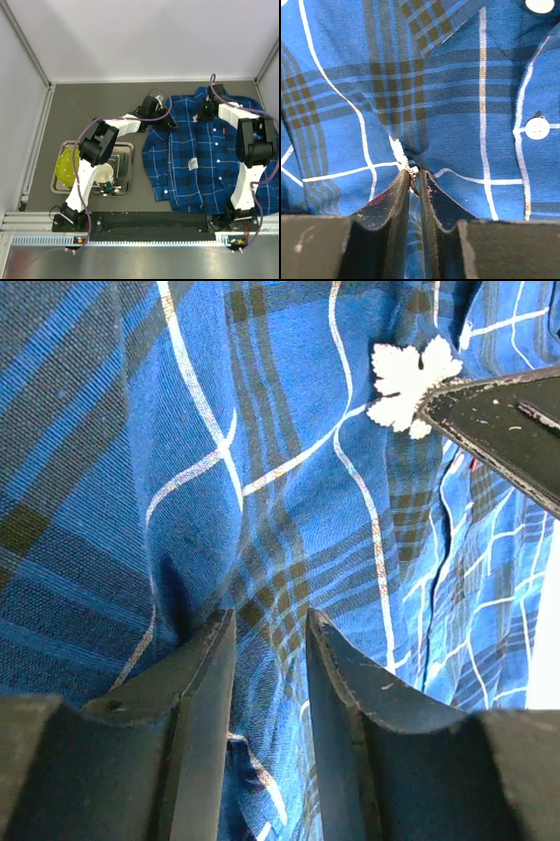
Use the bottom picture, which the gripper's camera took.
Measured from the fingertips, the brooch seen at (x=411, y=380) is 11.8 centimeters away.
